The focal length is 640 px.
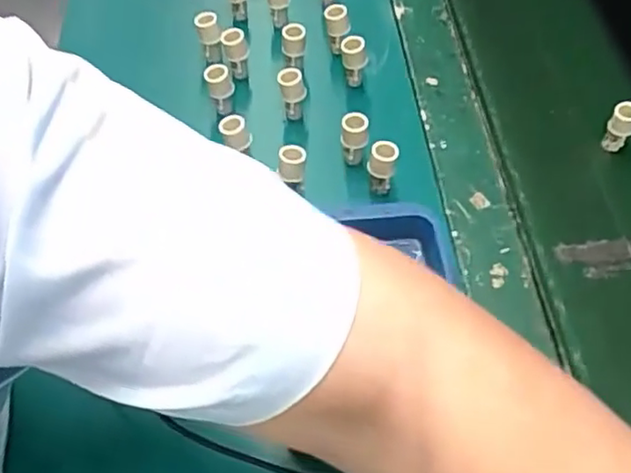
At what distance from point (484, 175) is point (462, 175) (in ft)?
0.054

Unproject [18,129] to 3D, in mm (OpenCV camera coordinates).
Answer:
(-78, -28, 168)

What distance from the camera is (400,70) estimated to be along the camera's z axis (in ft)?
1.781

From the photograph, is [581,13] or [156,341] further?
[581,13]

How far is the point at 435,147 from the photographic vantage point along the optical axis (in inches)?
19.76

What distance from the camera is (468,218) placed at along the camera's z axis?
18.45 inches

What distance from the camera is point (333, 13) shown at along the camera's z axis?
1.737 feet

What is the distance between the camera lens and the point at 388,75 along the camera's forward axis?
1.791 ft

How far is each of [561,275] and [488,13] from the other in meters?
0.583

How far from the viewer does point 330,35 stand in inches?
21.39

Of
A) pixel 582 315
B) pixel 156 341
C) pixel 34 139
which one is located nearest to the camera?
pixel 34 139

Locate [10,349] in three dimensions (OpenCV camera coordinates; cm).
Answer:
(-9.3, 3.4, 19.4)

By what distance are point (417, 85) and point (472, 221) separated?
0.140 m

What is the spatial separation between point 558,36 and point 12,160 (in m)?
0.914

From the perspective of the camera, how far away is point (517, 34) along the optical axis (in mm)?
934

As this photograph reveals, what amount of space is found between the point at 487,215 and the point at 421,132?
0.090 meters

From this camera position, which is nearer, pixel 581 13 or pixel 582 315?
pixel 582 315

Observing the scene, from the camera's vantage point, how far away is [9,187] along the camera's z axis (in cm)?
16.9

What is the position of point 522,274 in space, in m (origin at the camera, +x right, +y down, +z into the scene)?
(0.144, 0.027, 0.444)

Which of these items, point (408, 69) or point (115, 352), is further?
point (408, 69)

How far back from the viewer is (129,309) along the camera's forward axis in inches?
7.33

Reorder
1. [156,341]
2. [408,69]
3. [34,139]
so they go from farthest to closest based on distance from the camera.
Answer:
1. [408,69]
2. [156,341]
3. [34,139]

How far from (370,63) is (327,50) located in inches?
1.56
